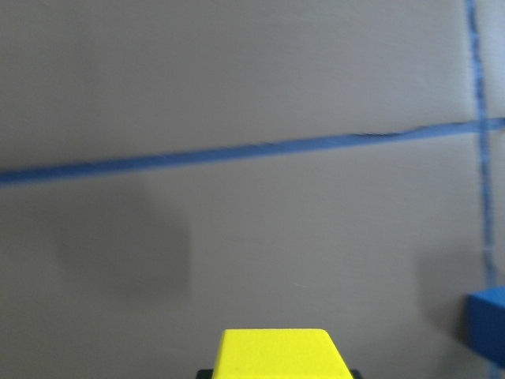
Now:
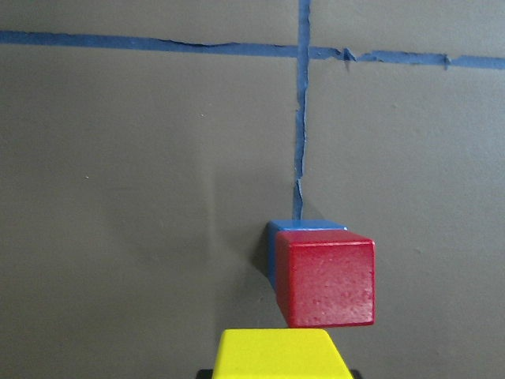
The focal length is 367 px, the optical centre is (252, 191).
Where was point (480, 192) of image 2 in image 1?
out of view
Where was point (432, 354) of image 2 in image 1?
out of view
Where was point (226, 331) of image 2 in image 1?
moved
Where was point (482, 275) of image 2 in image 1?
out of view
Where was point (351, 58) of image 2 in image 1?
out of view
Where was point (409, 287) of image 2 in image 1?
out of view
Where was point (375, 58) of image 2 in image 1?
out of view
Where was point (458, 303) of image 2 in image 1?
out of view
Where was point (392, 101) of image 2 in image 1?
out of view
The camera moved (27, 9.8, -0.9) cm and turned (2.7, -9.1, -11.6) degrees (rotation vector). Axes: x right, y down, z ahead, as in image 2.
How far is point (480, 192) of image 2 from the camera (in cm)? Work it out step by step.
In image 1: out of view, so can't triangulate
Depth by eye ≈ 30.1 cm
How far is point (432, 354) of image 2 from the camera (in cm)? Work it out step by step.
In image 1: out of view, so can't triangulate
Depth by eye ≈ 29.6 cm
